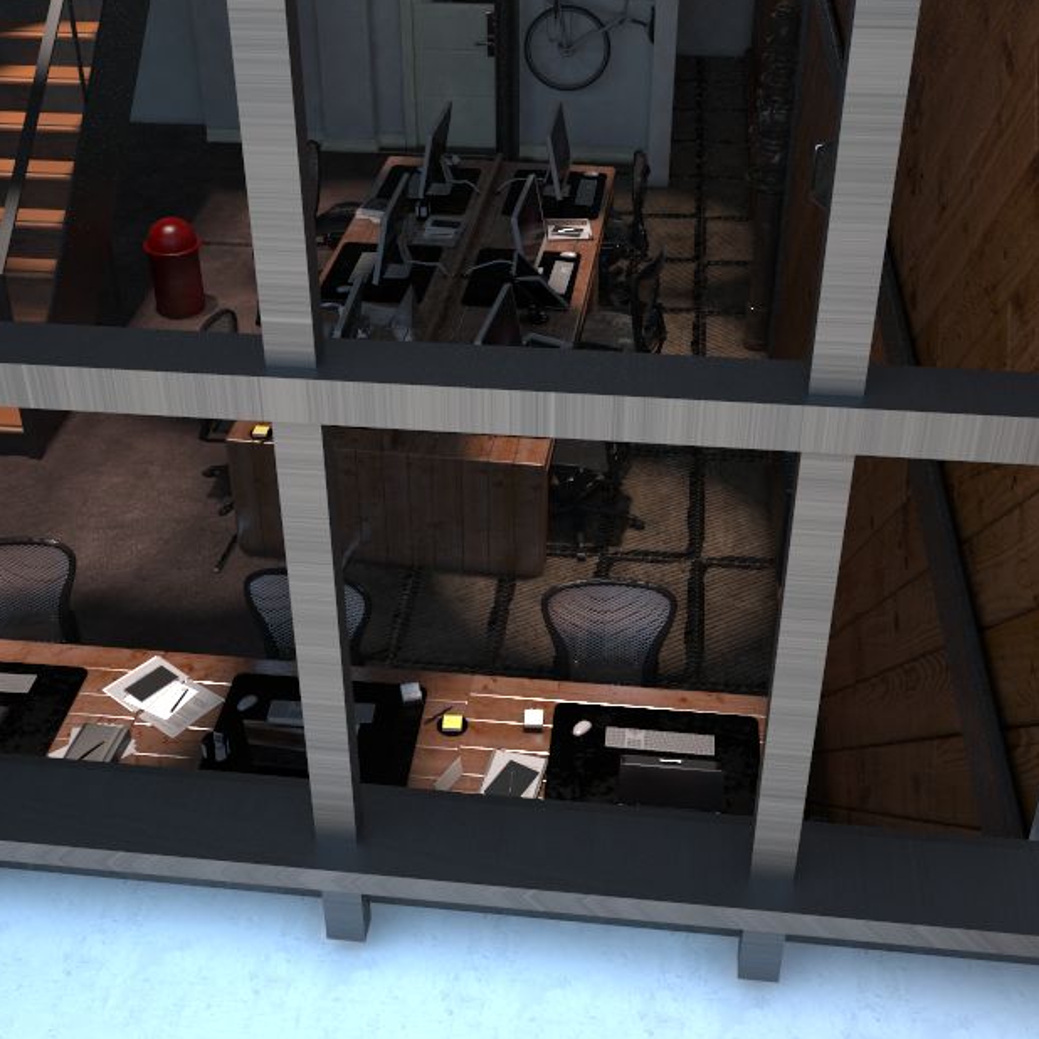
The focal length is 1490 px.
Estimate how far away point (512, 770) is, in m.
5.860
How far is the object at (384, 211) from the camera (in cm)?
1055.8
